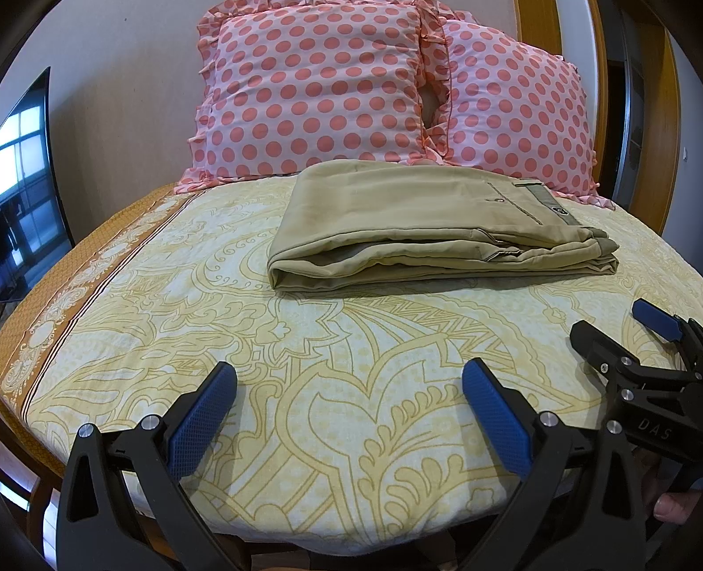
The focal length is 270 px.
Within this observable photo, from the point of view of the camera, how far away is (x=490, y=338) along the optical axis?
139 mm

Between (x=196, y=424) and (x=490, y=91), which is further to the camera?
(x=490, y=91)

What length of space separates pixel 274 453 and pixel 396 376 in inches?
2.63

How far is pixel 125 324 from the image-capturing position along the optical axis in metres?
0.146

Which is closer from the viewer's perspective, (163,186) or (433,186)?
(433,186)

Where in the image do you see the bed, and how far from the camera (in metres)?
(262,395), 0.115 metres

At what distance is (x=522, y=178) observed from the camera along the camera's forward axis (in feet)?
1.389

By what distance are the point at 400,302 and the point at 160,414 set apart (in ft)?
0.493

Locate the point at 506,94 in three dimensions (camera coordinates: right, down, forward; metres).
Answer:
(0.291, -0.358, 0.356)

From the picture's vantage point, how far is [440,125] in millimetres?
457

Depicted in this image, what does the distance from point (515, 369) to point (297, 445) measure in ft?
0.370

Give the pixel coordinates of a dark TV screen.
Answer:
(24, 184)

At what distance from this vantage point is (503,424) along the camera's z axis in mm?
75

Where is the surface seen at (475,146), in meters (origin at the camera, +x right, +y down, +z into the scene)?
(0.228, -0.255, 0.419)

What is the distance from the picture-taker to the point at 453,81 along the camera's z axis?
16.07 inches

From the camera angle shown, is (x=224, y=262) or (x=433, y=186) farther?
(x=433, y=186)

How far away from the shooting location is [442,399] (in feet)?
0.369

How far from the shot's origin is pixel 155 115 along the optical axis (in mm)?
430

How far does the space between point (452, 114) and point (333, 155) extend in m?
0.262
